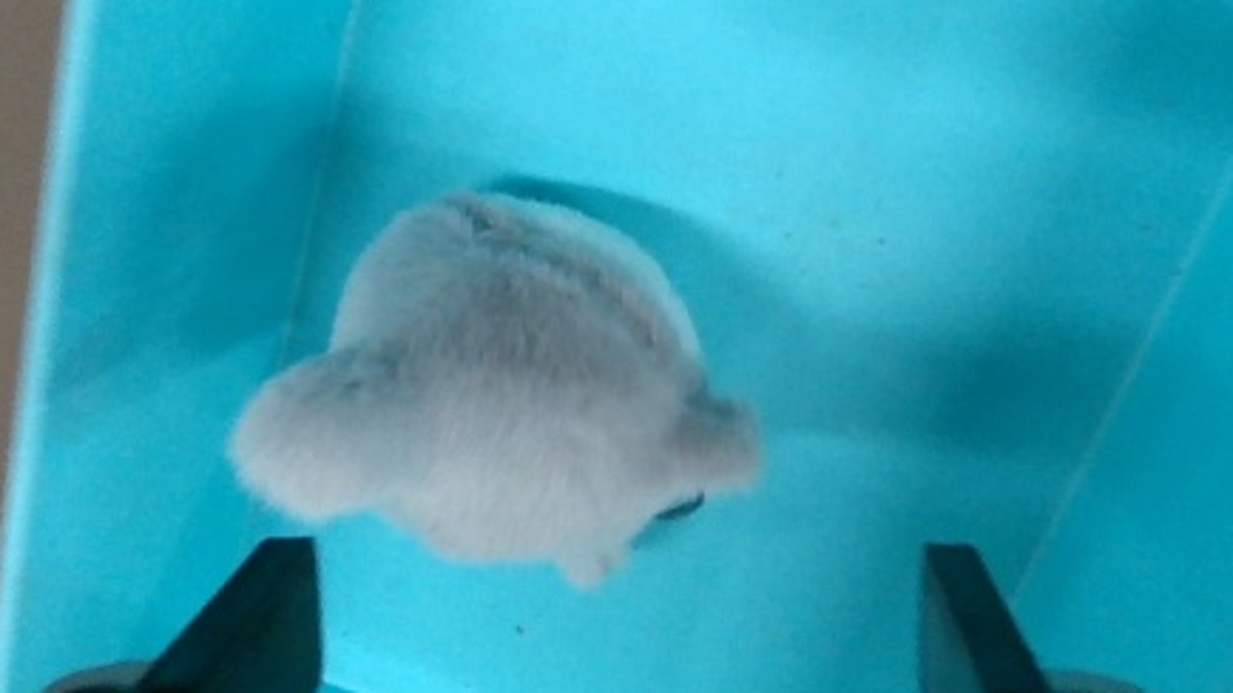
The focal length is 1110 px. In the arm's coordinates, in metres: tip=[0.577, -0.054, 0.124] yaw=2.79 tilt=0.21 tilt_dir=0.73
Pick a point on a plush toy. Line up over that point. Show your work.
Plush toy: pixel (504, 399)
Going straight down, the gripper lands at: (665, 427)
Error right in the picture ≈ -0.029 m
Error up in the picture ≈ 0.012 m
Picture right, in the arm's axes = (cos(yaw), sin(yaw)) = (cos(2.79), sin(2.79)) = (-0.939, 0.344)
Picture up, in the arm's axes = (-sin(yaw), cos(yaw)) = (-0.344, -0.939)
Move = error right × picture right + error up × picture up = -0.029 × (-0.939, 0.344) + 0.012 × (-0.344, -0.939) = (0.023, -0.021) m
Goal = tip + move = (0.577, -0.054) + (0.023, -0.021) = (0.600, -0.075) m
Length of the move = √(0.023² + (-0.021)²) = 0.031 m
Lined up before moving (within 0.02 m)? 0.031 ≥ 0.02, so no
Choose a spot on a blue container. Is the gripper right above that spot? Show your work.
Blue container: pixel (1086, 115)
Going straight down, the gripper lands at: (665, 427)
Error right in the picture ≈ 0.095 m
Error up in the picture ≈ 0.050 m
Picture right, in the arm's axes = (cos(yaw), sin(yaw)) = (cos(2.79), sin(2.79)) = (-0.939, 0.344)
Picture up, in the arm's axes = (-sin(yaw), cos(yaw)) = (-0.344, -0.939)
Move = error right × picture right + error up × picture up = 0.095 × (-0.939, 0.344) + 0.050 × (-0.344, -0.939) = (-0.106, -0.014) m
Goal = tip + move = (0.577, -0.054) + (-0.106, -0.014) = (0.471, -0.068) m
Length of the move = √((-0.106)² + (-0.014)²) = 0.107 m
Lined up (within 0.02 m)? 0.107 ≥ 0.02, so no
